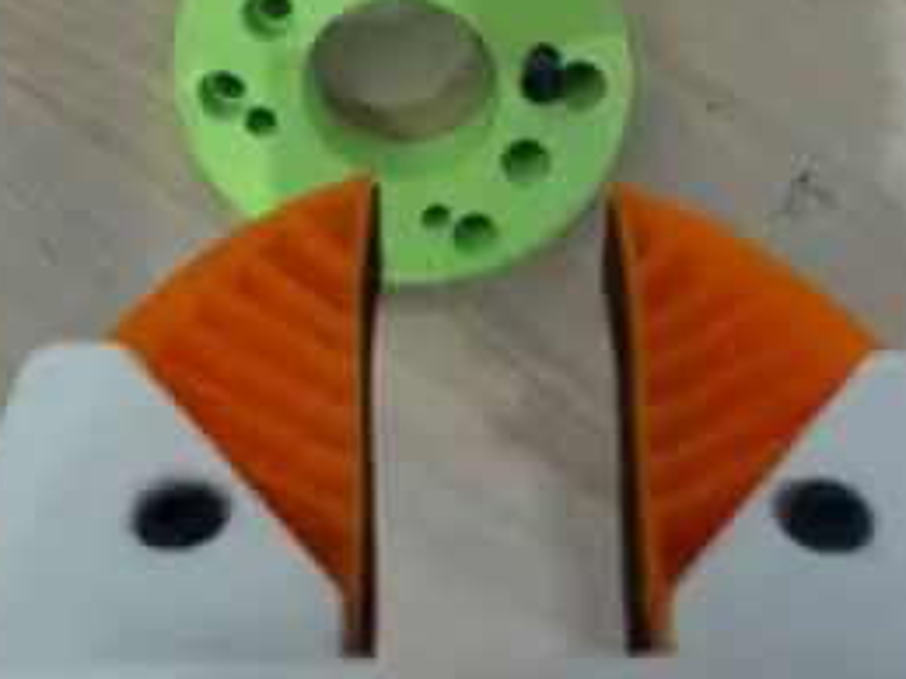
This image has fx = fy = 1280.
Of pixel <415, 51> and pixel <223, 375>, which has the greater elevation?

pixel <223, 375>

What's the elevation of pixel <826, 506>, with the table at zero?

approximately 16.7 cm

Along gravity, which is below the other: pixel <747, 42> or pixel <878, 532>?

pixel <747, 42>

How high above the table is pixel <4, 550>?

approximately 17.5 cm

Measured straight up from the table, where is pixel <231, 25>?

approximately 1.9 cm

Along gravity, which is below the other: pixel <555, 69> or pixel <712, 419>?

pixel <555, 69>

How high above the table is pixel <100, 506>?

approximately 17.0 cm

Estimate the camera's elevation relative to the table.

approximately 24.6 cm

